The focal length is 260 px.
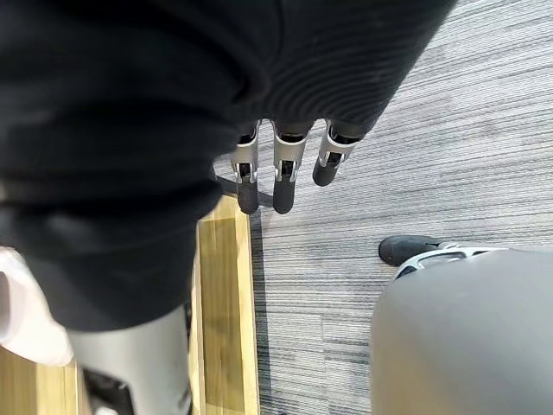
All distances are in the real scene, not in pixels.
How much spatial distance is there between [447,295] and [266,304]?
53.0cm

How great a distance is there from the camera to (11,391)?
12.27 inches

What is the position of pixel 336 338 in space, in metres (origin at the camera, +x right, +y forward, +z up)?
(0.146, 0.563, -0.261)

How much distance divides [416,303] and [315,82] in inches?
5.95

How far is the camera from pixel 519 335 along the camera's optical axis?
0.113 metres

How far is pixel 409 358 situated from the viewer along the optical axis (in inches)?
5.17

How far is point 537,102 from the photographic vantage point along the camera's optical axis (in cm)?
42.5

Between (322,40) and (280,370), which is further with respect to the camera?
(280,370)

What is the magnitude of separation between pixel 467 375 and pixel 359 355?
49.7cm

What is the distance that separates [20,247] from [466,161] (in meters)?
0.596

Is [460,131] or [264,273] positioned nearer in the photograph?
[460,131]

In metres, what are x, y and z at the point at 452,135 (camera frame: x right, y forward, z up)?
(0.341, 0.482, 0.155)

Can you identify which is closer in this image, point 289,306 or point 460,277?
point 460,277

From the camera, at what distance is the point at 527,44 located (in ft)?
1.419

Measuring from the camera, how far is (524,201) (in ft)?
1.412

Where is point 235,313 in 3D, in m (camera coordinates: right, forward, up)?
(-0.074, 0.565, -0.207)

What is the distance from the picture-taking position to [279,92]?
0.062 metres

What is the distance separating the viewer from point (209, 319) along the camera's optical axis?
579 millimetres

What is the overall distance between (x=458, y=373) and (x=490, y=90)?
0.553 meters

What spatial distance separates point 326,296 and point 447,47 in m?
0.550

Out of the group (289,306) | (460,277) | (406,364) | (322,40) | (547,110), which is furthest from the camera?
(289,306)

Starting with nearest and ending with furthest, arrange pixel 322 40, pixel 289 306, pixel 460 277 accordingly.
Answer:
pixel 322 40 → pixel 460 277 → pixel 289 306

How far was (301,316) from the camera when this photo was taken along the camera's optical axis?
0.601m
